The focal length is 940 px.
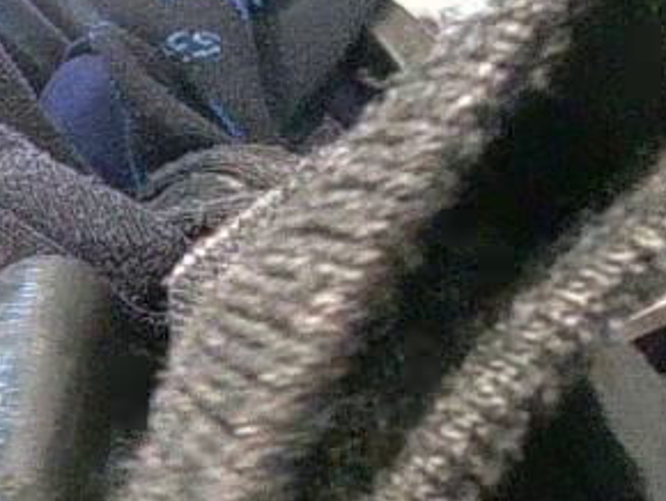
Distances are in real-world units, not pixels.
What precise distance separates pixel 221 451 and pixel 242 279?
10mm

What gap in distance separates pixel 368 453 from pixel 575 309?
15mm

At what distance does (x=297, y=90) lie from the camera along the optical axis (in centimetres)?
17.0

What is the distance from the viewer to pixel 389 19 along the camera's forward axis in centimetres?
19.1

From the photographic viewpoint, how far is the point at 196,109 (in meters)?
0.150

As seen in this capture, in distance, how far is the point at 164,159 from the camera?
141 mm

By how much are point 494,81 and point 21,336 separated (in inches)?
1.51

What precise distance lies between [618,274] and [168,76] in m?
0.107

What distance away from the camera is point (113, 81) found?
0.142m

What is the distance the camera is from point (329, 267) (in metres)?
0.055

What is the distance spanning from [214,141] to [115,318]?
0.233ft

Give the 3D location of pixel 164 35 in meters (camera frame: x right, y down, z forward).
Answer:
(-0.029, -0.037, 0.156)

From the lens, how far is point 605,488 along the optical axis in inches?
2.68

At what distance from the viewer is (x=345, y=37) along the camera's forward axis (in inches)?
7.09

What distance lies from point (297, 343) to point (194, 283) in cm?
2.5

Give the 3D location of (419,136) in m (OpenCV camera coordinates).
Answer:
(0.005, -0.007, 0.056)

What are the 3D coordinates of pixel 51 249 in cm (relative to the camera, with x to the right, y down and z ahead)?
(-3.1, 0.0, 9.9)

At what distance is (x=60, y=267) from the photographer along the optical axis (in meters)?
0.078
